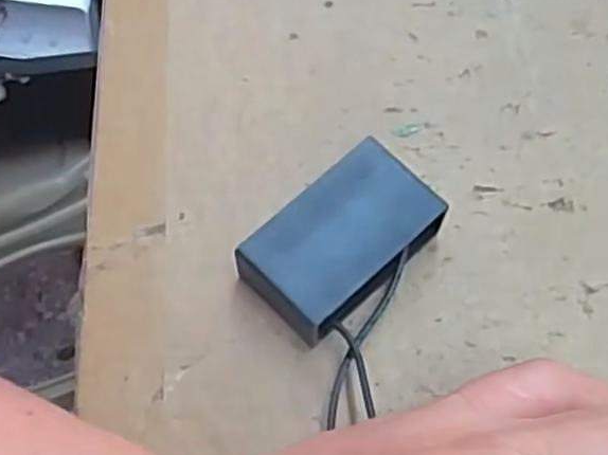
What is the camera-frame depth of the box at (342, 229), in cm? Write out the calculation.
Edge pixels: (266, 302), (412, 171)
Real span across the line of sight: about 5.0 cm
Apparent span = sqrt((412 - 266)^2 + (302 - 171)^2) = 196 px
Focal length: about 790 px
Distance = focal length * real span / apparent span = 790 * 5.0 / 196 = 20.2 cm
